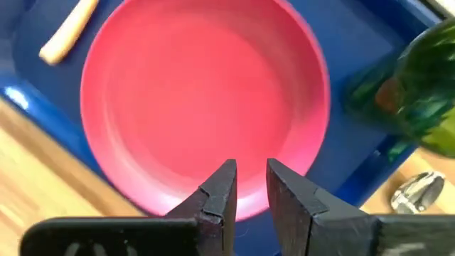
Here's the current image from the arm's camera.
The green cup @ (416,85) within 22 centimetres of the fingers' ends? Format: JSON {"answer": true}
